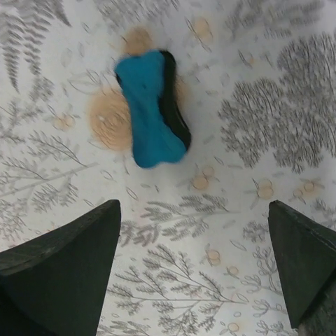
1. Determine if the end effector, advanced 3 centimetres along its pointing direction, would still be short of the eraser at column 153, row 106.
Yep.
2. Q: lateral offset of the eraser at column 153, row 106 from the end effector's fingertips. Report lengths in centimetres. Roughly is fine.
I'd say 3 centimetres left.
